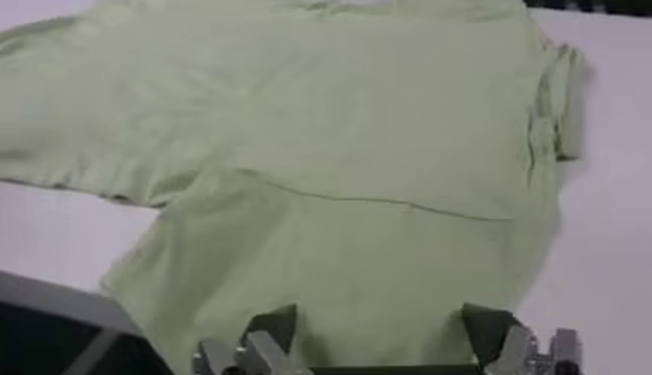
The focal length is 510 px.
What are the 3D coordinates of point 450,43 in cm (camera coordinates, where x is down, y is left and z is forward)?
(-14.4, -12.6, 50.8)

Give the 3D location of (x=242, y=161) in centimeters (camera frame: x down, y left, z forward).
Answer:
(-1.7, 5.4, 34.2)

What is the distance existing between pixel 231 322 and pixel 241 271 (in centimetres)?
3.2

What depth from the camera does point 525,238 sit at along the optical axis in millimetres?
279

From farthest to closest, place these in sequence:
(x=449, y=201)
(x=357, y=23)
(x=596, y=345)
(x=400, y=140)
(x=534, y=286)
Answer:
(x=357, y=23) → (x=400, y=140) → (x=449, y=201) → (x=534, y=286) → (x=596, y=345)

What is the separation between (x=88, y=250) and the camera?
0.955 feet

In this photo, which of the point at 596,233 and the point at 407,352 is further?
the point at 596,233

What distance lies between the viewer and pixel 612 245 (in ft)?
0.894

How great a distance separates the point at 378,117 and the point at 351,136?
1.37 inches

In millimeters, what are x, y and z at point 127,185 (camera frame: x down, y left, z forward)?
(-1, 123, 329)

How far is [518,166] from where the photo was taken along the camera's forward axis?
0.335m

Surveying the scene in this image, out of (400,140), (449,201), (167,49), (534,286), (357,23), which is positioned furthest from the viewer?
(357,23)

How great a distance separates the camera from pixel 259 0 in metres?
0.600

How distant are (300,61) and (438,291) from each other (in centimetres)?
28.0

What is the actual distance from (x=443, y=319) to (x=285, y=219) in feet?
0.362

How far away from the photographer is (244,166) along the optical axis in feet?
1.110

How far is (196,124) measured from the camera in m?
0.382

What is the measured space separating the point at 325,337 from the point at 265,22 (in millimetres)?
390

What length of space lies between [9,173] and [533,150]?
352 millimetres

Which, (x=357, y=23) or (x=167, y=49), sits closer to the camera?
(x=167, y=49)

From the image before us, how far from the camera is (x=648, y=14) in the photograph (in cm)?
131.0

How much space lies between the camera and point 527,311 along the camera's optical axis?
0.238 meters

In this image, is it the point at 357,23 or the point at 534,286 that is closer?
the point at 534,286
